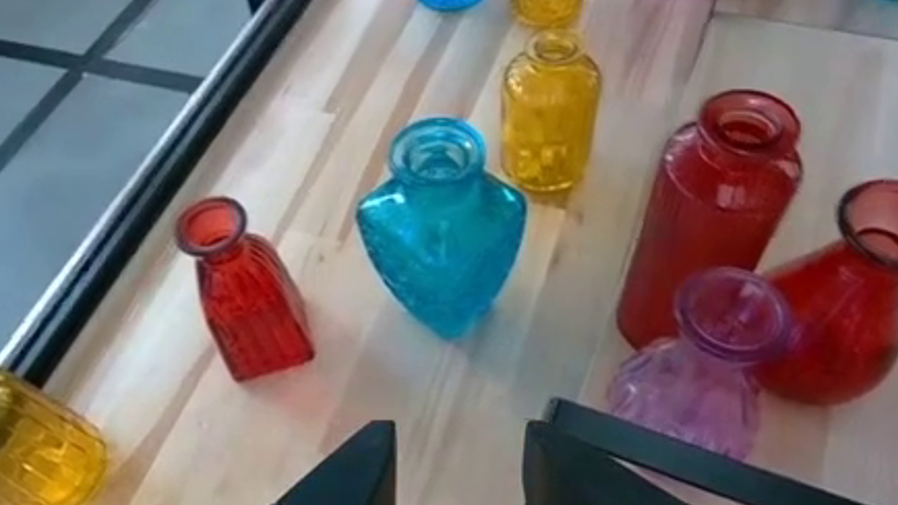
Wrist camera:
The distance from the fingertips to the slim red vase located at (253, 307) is 0.269 m.
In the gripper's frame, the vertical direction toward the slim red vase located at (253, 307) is down.
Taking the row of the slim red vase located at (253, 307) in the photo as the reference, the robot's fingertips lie below it.
